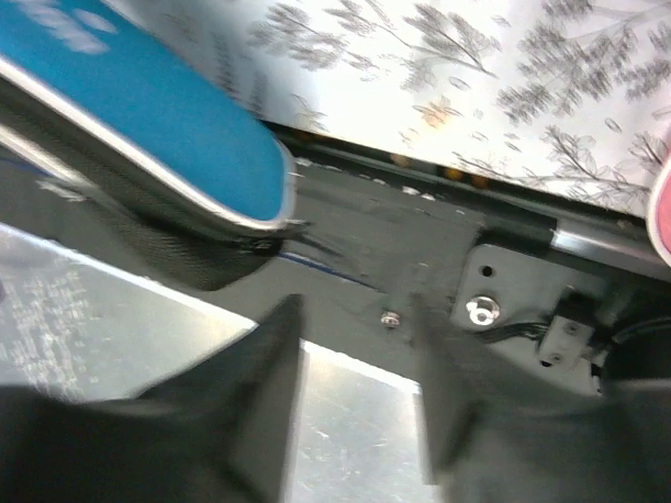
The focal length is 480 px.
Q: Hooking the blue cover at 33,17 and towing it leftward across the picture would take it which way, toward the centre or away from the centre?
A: away from the centre
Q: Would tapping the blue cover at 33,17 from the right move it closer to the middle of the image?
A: no
